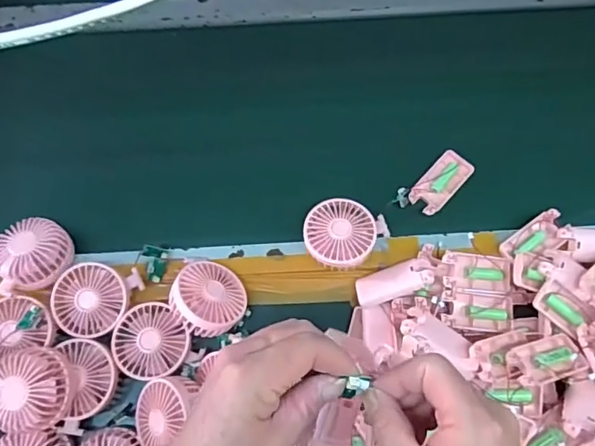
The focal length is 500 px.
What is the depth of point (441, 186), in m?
0.668
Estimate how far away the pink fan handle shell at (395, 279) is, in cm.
60.8
